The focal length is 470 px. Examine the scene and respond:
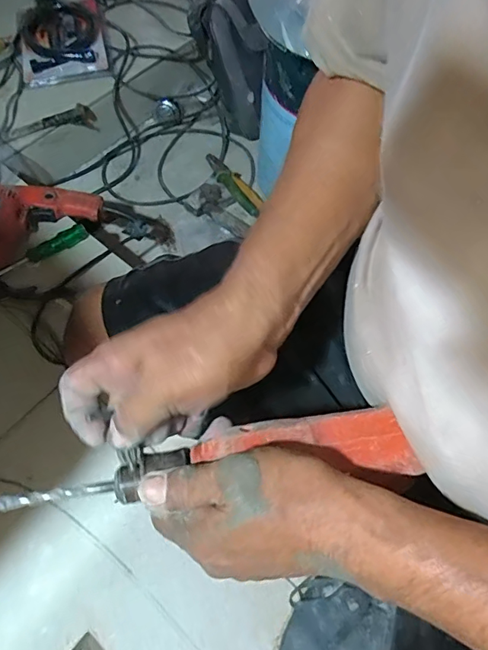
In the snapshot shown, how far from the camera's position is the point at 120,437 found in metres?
0.29

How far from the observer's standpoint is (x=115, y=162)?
36.74 inches

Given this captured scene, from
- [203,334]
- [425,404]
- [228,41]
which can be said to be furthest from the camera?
[228,41]

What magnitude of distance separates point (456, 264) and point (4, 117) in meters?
0.89

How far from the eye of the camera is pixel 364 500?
0.25 m

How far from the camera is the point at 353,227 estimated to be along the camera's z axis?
323 millimetres

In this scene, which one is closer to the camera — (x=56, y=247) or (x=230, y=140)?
(x=56, y=247)

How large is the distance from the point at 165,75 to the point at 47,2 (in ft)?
1.07

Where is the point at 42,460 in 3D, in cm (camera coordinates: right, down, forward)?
(-24.2, 16.2, 56.8)

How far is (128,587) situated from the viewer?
0.52 metres

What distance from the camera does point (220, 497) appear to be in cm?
26.0

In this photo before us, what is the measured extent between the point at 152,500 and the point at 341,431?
126mm

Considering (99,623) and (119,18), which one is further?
(119,18)

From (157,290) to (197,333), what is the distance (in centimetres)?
23.5

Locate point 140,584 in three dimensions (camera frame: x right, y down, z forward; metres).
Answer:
(-0.113, 0.279, 0.526)

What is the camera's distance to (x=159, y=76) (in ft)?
3.17

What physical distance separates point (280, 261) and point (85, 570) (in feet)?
1.41

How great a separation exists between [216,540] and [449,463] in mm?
128

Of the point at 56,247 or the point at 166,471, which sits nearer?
the point at 166,471

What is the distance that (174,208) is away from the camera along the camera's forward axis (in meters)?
0.91

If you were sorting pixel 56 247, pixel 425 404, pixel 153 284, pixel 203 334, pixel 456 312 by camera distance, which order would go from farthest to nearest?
pixel 56 247 → pixel 153 284 → pixel 203 334 → pixel 425 404 → pixel 456 312

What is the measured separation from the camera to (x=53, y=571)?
0.52m

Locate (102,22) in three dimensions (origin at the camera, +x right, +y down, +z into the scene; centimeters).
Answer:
(-30.5, -65.1, 95.1)
